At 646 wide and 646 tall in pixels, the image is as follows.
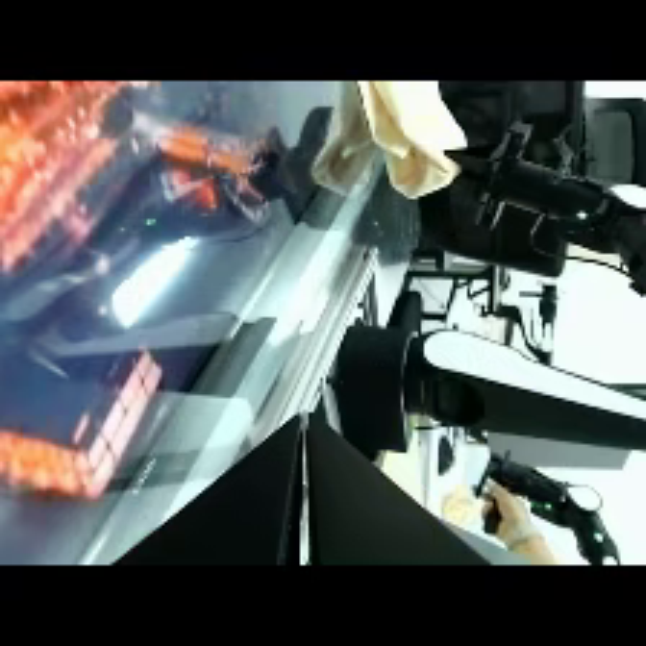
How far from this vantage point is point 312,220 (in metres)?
0.717

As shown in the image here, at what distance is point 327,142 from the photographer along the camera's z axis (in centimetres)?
74.1

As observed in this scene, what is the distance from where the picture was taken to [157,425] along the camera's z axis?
0.469m

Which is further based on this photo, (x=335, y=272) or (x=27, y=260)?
(x=335, y=272)

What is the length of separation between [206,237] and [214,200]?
3.0cm

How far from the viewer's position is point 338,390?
2.367ft

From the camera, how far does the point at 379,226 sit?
94.6 cm

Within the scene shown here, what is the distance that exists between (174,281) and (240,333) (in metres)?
0.117

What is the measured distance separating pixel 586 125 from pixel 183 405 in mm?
1315

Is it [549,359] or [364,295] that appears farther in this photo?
[549,359]

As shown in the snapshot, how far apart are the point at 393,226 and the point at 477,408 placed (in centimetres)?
42.1

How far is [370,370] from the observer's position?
70.2 centimetres

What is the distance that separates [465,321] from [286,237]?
1307mm

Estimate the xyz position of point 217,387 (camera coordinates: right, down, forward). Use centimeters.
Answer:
(-6.5, 4.2, 53.8)

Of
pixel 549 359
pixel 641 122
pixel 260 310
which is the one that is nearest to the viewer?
pixel 260 310

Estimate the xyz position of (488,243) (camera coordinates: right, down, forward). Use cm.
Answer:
(45.1, -21.7, 166.6)

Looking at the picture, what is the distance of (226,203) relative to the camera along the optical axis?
0.534m

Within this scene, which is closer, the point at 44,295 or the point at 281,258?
the point at 44,295

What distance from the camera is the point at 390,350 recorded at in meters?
0.702

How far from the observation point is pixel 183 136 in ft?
1.523

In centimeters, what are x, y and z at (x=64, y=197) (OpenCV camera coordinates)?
(-12.3, -7.1, 36.1)

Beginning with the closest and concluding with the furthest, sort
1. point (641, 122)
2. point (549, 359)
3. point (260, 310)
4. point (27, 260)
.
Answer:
1. point (27, 260)
2. point (260, 310)
3. point (641, 122)
4. point (549, 359)

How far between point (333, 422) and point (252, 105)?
0.328m
